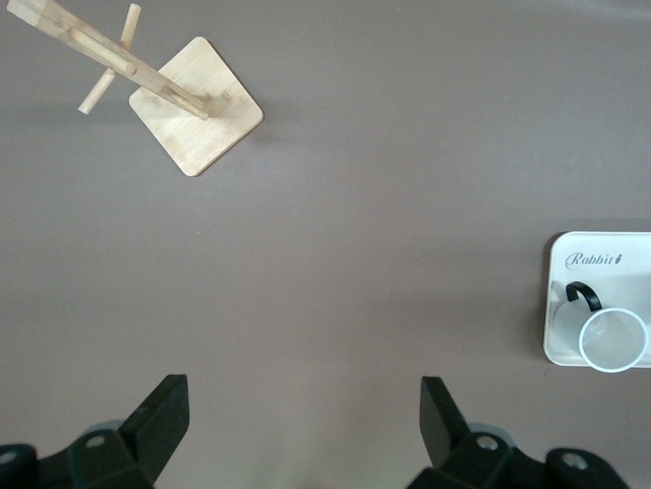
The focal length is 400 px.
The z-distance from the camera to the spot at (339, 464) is 0.693 m.
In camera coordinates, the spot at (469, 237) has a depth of 0.637 m.
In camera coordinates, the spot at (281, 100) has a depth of 0.628 m.
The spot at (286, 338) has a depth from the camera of 0.672 m.
